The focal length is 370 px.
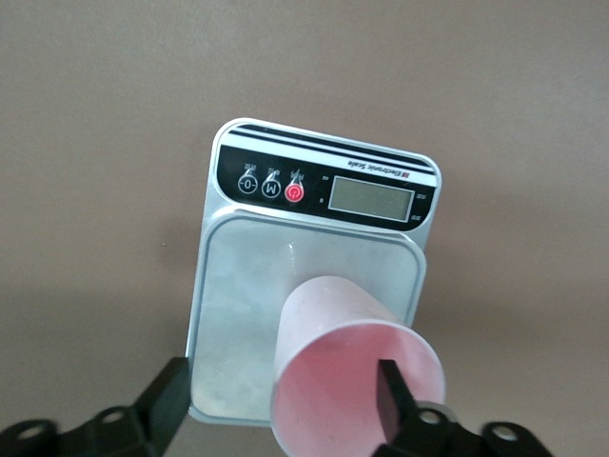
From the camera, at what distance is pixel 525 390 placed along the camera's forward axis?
316 mm

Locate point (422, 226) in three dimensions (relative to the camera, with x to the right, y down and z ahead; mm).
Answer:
(78, -4, 248)

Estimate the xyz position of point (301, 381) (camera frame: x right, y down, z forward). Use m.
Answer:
(-0.004, 0.084, 0.207)

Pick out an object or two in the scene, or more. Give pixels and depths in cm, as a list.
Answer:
- pink cup (346, 367): 22.5 cm

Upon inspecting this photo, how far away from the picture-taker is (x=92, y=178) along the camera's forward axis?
0.758 ft

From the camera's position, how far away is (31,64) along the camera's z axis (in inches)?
8.33

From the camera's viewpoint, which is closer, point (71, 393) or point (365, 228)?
point (365, 228)

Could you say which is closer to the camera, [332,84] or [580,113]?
[332,84]

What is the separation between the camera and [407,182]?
0.782 feet

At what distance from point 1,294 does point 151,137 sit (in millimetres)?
146

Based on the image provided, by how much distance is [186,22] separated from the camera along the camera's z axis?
21.6 centimetres

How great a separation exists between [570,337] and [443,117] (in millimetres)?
219

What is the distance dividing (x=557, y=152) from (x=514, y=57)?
76mm

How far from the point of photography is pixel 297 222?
224mm

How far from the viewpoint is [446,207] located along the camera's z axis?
265mm

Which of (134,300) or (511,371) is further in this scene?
(511,371)

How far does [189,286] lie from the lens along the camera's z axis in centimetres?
25.6

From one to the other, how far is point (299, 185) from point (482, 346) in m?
0.204
